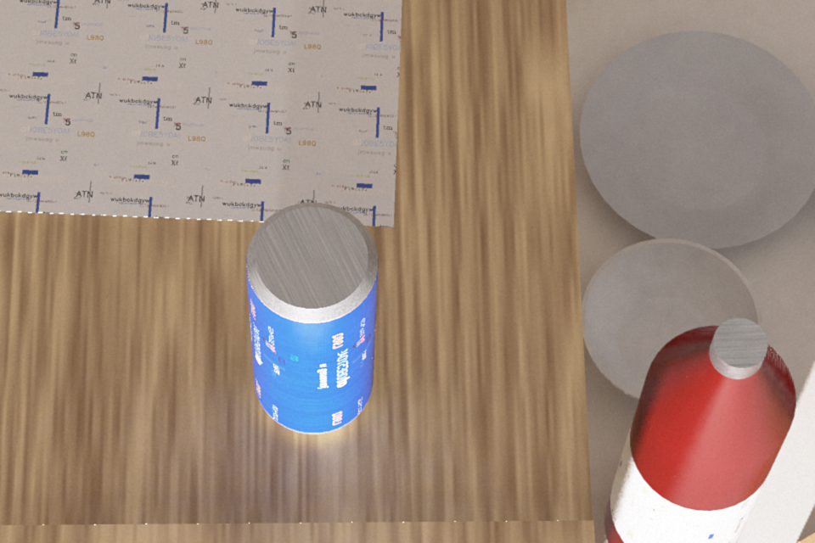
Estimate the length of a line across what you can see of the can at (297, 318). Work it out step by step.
Physical span ≈ 5.2 cm
Edges: (250, 318), (375, 318)
Span in pixels = 375 − 250 = 125 px
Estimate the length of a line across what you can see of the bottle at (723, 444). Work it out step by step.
Physical span ≈ 8.7 cm
Edges: (633, 417), (774, 460)
Span in pixels = √((774 − 633)² + (460 − 417)²) = 147 px
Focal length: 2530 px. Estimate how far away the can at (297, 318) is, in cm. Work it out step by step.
Distance = focal length × physical span / span in pixels = 2530 × 5.2 / 125 = 105.2 cm
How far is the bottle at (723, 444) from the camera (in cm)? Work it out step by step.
Distance = focal length × physical span / span in pixels = 2530 × 8.7 / 147 = 149.7 cm
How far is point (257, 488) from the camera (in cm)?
111.4
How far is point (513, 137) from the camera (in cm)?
118.9
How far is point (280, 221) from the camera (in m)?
1.020
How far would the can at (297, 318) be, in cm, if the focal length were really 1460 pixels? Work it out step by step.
Distance = focal length × physical span / span in pixels = 1460 × 5.2 / 125 = 60.7 cm
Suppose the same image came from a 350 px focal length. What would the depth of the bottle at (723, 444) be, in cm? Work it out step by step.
Distance = focal length × physical span / span in pixels = 350 × 8.7 / 147 = 20.7 cm
